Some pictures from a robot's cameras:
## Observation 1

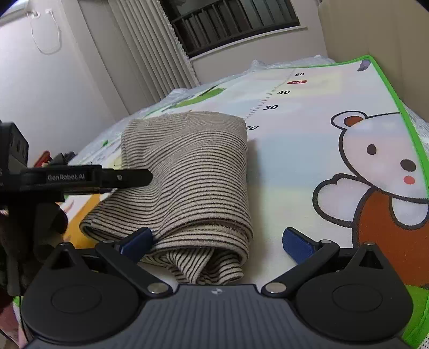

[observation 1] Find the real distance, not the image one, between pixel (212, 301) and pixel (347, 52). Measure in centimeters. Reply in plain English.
The distance is about 81.5 cm.
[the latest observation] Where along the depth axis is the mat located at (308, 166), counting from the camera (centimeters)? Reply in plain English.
Roughly 19.3 cm.
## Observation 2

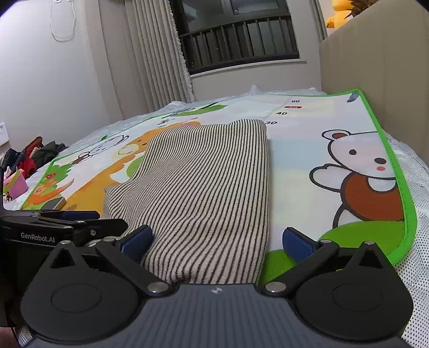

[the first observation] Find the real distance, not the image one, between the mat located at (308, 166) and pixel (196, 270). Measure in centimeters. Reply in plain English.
Approximately 15.2 cm.
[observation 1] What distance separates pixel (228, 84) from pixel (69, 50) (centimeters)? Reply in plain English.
~182.7 cm
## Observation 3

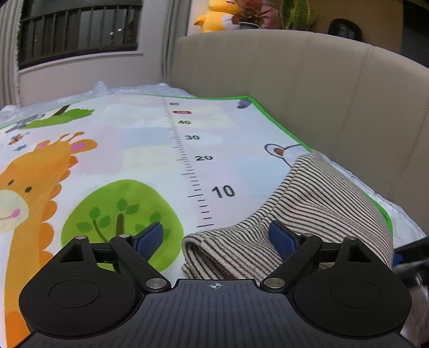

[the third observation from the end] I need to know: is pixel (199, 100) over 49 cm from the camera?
Yes.
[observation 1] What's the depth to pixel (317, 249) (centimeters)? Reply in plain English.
Pixel (317, 249) sits about 8.6 cm away.
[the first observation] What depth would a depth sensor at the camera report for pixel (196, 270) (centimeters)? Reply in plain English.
About 11.0 cm.
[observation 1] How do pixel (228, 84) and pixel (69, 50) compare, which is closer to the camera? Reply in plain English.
Looks like pixel (228, 84).
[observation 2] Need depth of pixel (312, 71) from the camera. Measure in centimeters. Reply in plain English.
160.2 cm.
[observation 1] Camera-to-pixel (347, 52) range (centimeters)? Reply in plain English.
48.8 cm, roughly.
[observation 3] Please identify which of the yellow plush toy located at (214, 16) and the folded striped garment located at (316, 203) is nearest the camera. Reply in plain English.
That's the folded striped garment.
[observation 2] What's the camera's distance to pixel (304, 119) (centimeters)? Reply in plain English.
Estimated at 42.9 cm.
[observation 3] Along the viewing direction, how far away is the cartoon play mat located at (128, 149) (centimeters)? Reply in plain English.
Its depth is about 34.5 cm.
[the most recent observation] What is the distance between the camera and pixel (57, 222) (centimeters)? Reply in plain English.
Around 17.6 cm.
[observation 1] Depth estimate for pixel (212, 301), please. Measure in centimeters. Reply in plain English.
It's about 5.2 cm away.
